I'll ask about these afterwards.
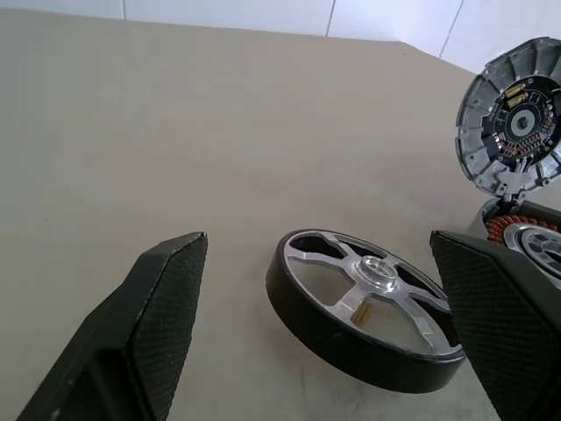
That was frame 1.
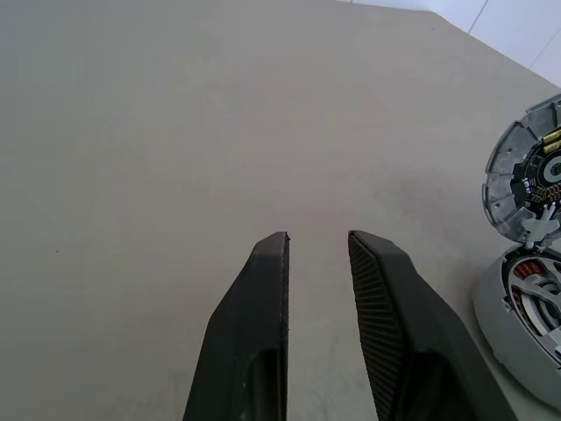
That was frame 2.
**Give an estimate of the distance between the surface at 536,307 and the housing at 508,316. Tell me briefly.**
Close to 20 mm.

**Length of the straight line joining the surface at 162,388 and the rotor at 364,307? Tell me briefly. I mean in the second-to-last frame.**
Estimated: 81 mm.

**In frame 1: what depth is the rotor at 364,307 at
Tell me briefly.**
The camera is 128 mm from the rotor at 364,307.

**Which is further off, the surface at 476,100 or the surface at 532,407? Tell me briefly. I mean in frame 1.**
It would be the surface at 476,100.

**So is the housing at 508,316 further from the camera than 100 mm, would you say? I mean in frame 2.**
yes

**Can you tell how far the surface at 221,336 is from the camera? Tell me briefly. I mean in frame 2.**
63 mm, roughly.

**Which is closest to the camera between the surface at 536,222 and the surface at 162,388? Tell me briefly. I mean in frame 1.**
The surface at 162,388 is nearer the lens.

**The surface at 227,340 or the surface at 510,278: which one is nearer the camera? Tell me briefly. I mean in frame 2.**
The surface at 227,340 sits closer.

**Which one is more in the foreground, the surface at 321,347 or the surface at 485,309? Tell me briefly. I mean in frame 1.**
The surface at 485,309, I think.

